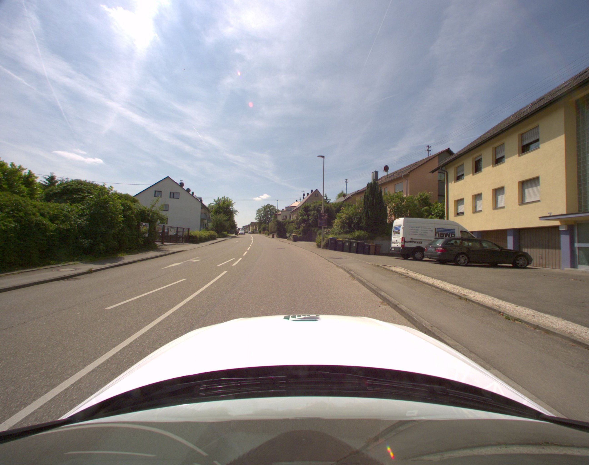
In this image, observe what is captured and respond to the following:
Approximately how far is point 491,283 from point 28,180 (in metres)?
28.7

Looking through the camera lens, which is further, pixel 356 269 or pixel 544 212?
pixel 544 212

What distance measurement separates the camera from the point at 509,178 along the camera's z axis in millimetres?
13249

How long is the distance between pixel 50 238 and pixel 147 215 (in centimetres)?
734

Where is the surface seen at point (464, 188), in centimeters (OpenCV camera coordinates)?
(1283, -326, 1706)

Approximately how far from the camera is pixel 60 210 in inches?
437

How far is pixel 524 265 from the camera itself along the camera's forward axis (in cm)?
1099

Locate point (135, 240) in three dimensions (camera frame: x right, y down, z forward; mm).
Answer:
(-11348, 623, 15306)

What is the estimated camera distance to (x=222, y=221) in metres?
43.7

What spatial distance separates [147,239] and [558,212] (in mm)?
24851

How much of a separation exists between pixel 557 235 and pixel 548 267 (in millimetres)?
1686

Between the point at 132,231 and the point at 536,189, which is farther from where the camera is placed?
the point at 132,231

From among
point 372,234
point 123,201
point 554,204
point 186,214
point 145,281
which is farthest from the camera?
point 186,214

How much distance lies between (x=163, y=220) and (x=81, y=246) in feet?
23.6

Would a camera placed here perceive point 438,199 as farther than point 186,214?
No

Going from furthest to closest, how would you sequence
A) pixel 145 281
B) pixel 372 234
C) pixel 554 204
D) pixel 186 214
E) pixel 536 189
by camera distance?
1. pixel 186 214
2. pixel 372 234
3. pixel 536 189
4. pixel 554 204
5. pixel 145 281

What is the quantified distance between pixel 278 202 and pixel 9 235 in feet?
141

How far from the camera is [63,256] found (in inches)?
403

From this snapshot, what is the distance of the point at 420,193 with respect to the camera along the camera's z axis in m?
25.5

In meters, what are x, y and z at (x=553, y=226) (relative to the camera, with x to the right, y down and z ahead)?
(12.95, -0.22, 11.18)

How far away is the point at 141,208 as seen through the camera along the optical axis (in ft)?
54.4

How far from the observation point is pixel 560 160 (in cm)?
1055

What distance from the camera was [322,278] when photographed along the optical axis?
24.5ft
